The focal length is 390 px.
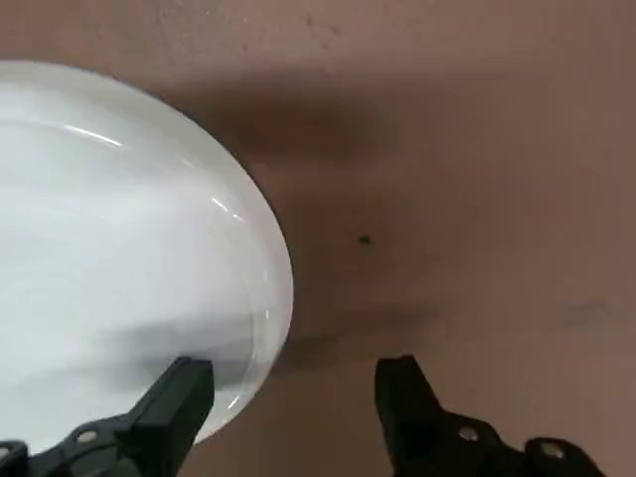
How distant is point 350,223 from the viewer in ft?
0.546

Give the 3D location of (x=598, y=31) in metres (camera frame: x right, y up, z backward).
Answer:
(0.103, 0.078, -0.142)

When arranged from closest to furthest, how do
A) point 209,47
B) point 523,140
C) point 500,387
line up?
point 209,47 < point 523,140 < point 500,387

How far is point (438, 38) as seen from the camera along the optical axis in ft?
0.458

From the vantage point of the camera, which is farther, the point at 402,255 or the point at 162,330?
the point at 402,255

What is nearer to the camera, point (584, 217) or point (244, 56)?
point (244, 56)

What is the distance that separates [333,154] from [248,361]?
99mm

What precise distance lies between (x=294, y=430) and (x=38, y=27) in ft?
0.699

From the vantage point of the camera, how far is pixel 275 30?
0.439 feet

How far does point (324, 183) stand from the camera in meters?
0.159

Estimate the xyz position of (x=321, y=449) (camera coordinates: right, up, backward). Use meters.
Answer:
(0.000, -0.120, -0.222)

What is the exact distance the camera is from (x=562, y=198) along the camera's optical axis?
0.553 feet

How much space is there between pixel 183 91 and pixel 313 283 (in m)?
0.095

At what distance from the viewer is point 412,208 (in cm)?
16.6

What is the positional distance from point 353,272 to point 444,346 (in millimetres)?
66

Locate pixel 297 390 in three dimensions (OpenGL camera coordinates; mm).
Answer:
(-12, -78, -203)

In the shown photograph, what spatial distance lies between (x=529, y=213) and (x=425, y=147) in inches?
2.29

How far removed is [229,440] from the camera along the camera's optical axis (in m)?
0.214

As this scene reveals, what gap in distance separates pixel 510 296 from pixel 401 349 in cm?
5.9

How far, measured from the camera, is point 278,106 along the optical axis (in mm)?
145

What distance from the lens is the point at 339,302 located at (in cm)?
18.2

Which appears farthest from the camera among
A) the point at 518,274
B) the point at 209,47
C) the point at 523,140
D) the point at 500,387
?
the point at 500,387

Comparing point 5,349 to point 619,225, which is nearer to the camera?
point 5,349
